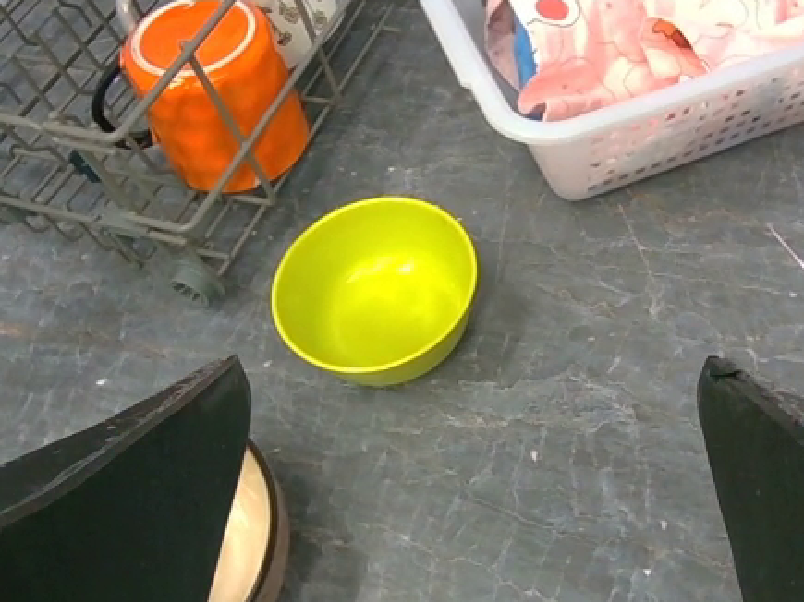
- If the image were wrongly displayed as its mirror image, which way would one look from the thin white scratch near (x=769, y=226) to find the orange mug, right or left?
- right
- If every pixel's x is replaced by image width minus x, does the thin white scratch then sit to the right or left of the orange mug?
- left
